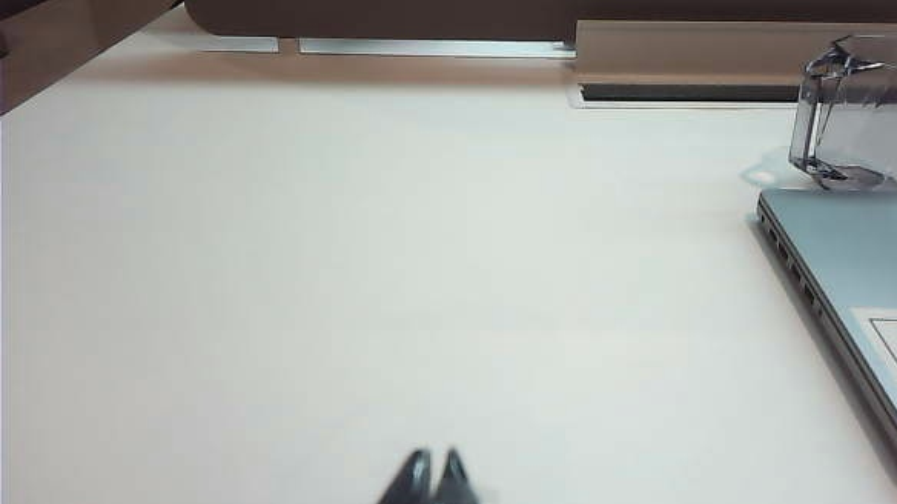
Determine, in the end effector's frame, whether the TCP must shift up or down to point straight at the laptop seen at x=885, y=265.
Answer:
Down.
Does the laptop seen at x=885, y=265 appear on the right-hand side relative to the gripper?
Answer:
Yes.
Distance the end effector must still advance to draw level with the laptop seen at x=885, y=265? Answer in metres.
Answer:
Around 0.265 metres.
